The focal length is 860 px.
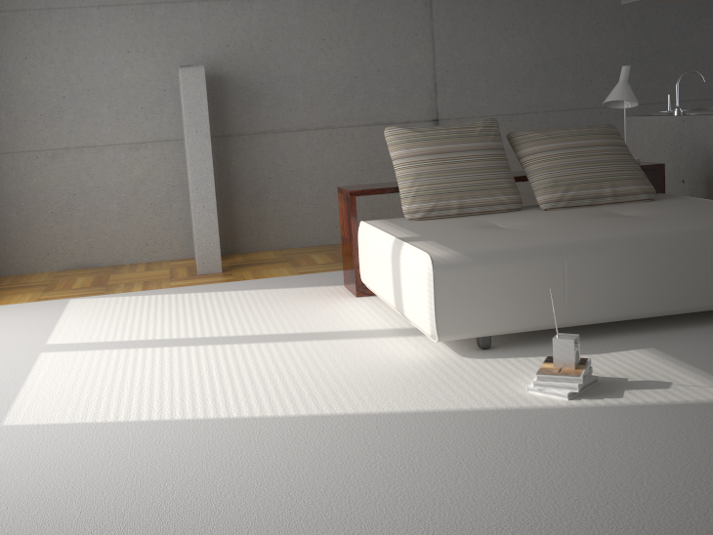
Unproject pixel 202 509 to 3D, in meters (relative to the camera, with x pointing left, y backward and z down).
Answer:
(0.50, -2.81, 0.78)

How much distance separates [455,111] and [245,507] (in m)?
6.00

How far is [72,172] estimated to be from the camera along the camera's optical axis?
754cm

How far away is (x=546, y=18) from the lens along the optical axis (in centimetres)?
825

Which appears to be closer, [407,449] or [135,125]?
[407,449]

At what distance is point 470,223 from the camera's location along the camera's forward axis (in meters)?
5.23

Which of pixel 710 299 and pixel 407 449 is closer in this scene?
pixel 407 449

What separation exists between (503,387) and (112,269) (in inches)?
183

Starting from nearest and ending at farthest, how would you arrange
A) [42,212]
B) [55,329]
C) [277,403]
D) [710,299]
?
[277,403] → [710,299] → [55,329] → [42,212]

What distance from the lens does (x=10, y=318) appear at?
19.0 feet

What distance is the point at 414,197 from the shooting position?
5.47 meters

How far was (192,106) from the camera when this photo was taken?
22.2 ft

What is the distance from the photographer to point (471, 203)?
5504 millimetres

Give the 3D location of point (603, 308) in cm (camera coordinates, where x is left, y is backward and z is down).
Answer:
(-123, -441, 20)

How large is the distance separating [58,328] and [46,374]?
1.06 m

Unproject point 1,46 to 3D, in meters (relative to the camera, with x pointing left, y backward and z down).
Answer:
(3.08, -7.24, -1.92)

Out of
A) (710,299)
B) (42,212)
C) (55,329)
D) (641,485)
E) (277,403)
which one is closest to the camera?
(641,485)

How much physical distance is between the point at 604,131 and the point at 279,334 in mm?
2656

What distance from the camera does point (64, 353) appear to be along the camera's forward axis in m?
4.80

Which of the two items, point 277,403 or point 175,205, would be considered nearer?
point 277,403

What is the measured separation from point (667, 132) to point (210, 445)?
5.09 m

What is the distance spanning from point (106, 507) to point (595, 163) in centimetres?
395

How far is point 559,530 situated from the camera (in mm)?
2563
